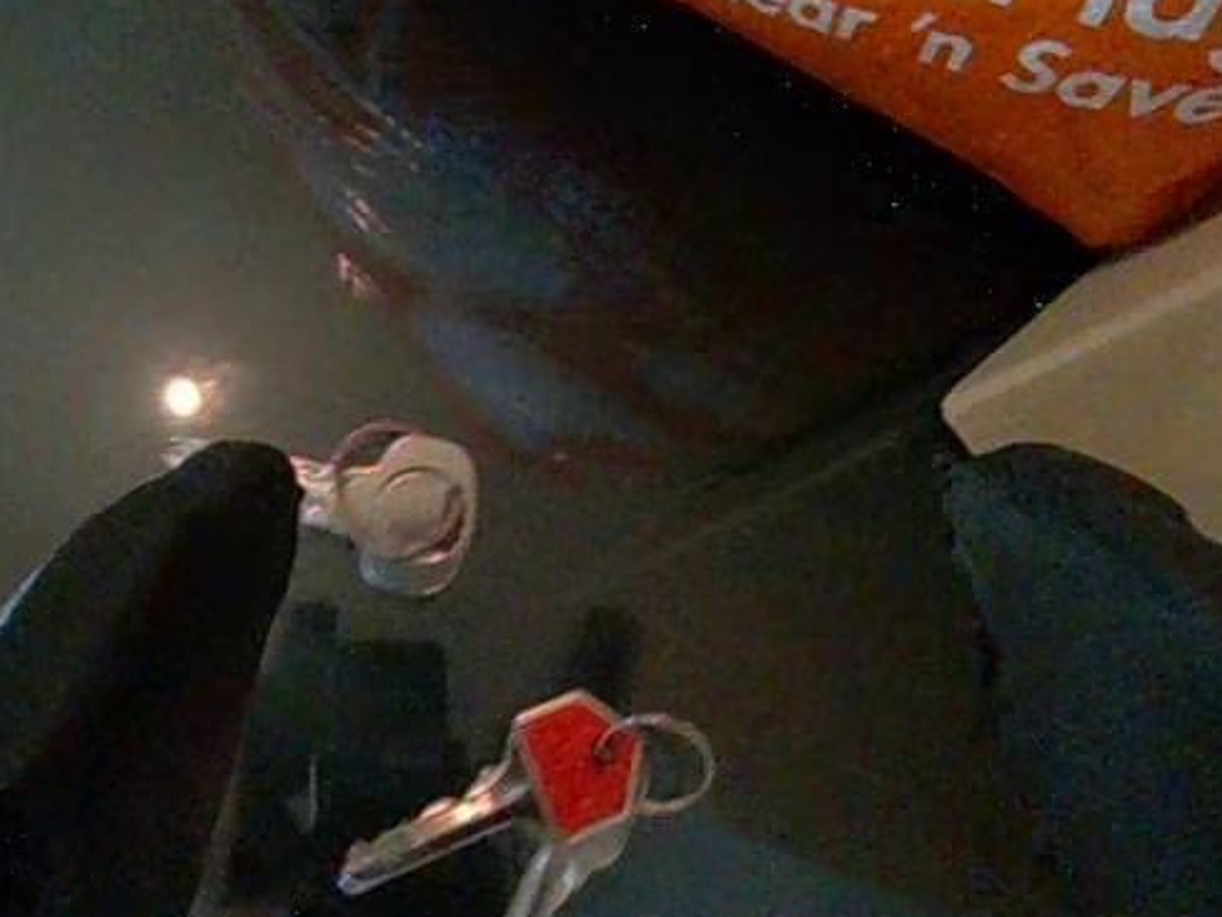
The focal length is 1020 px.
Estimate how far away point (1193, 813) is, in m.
0.070
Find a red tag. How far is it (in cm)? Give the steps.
Pixel: (587, 787)
Edge pixels: (562, 698), (606, 820)
Apparent span = √((606 - 562)² + (820 - 698)²) = 130 px
True span ≈ 2.0 cm
Distance = focal length × true span / apparent span = 1020 × 2.0 / 130 = 15.7 cm
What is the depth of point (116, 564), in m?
0.072
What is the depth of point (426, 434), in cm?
18.3
